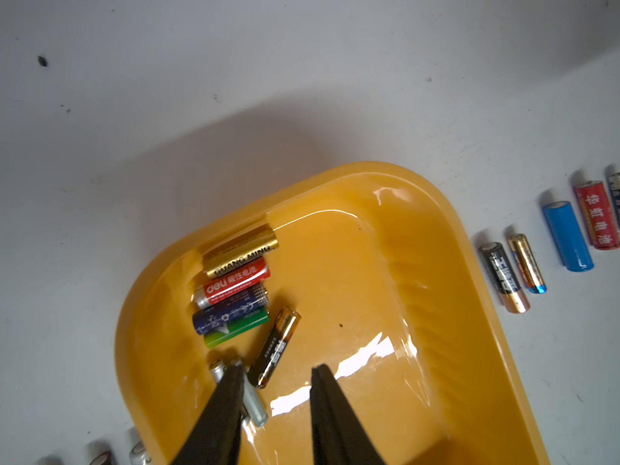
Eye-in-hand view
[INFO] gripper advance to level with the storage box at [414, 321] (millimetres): 72
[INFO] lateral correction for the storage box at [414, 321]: right
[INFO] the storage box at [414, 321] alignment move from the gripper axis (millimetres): right by 94, down by 48
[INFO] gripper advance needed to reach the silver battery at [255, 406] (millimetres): 41
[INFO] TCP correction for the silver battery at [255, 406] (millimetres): left by 16, down by 86
